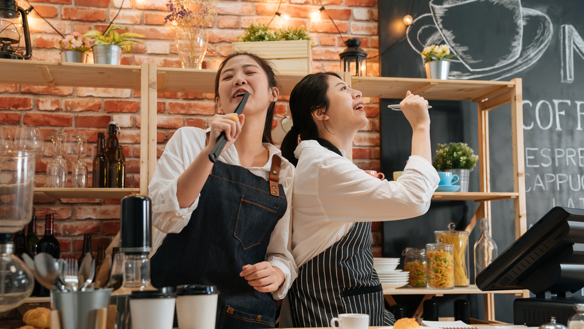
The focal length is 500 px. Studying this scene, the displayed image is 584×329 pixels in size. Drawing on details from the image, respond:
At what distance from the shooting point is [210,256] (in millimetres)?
1367

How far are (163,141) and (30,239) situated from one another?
0.73 meters

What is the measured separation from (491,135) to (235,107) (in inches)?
65.4

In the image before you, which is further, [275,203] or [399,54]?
[399,54]

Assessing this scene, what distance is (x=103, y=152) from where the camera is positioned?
2182 mm

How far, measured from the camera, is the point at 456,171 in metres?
2.38

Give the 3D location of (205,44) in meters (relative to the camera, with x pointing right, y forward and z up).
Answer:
(-0.39, 2.25, 0.54)

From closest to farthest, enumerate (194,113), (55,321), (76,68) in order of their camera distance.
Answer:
(55,321), (76,68), (194,113)

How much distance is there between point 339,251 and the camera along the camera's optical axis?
5.13ft

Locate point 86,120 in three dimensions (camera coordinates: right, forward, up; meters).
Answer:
(-0.99, 2.40, 0.21)

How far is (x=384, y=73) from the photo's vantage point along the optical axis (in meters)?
2.62

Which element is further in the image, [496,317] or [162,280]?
[496,317]

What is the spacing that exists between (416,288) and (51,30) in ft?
6.96

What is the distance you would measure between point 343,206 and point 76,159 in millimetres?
1409

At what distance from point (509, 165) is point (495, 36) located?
71 cm

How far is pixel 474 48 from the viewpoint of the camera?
2.72m

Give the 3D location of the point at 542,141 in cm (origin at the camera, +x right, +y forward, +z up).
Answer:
(137, 271, 12)

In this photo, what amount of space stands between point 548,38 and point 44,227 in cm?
280

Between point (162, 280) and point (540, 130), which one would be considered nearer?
point (162, 280)

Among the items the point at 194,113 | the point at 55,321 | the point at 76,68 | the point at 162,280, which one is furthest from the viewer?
the point at 194,113

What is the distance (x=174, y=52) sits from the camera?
252 cm

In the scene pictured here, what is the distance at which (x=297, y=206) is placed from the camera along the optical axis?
1606 mm

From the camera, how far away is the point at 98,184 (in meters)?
2.12
